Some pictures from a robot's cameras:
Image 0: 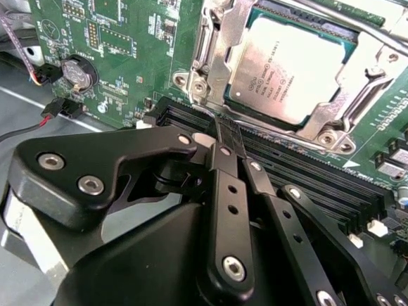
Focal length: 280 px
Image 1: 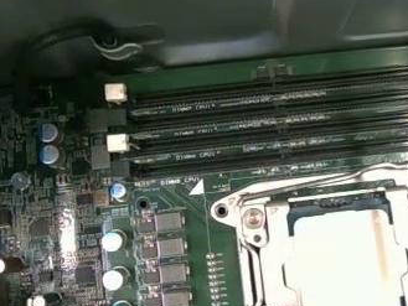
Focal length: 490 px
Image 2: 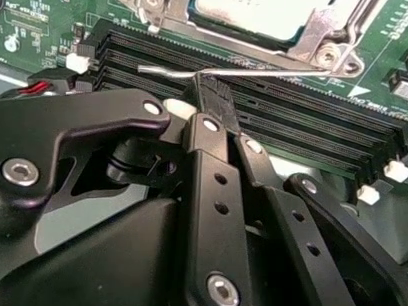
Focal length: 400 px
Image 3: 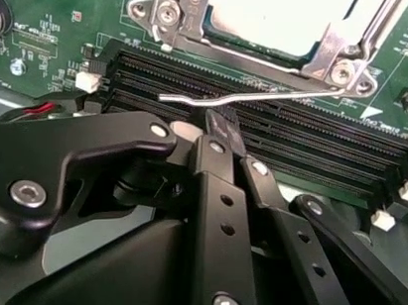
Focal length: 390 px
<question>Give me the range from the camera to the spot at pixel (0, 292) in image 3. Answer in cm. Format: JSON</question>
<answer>{"estimate_cm": 6.2}</answer>
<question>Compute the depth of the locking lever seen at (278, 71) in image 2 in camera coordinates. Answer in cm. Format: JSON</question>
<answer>{"estimate_cm": 16.1}</answer>
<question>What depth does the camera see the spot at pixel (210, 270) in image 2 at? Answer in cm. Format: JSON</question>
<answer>{"estimate_cm": 7.0}</answer>
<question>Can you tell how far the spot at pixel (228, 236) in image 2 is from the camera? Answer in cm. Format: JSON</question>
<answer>{"estimate_cm": 8.1}</answer>
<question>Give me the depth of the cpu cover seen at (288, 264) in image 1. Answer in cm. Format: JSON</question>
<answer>{"estimate_cm": 19.2}</answer>
